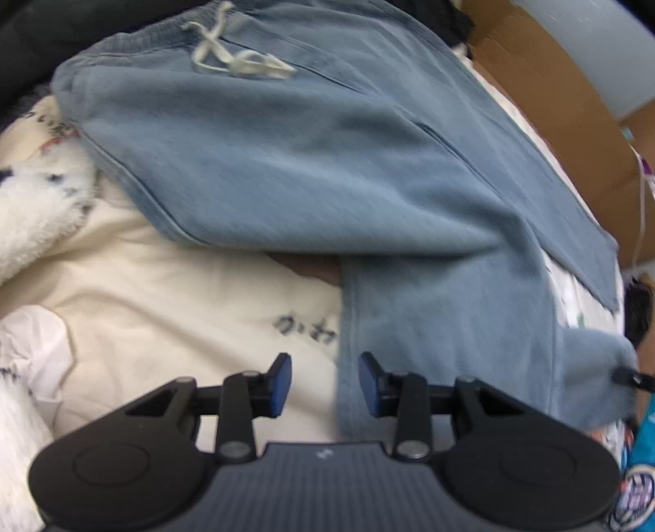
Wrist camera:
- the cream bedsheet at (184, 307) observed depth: 23 centimetres.
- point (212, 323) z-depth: 23 centimetres.
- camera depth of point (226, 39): 28 centimetres.
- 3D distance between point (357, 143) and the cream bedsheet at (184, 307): 20 centimetres.
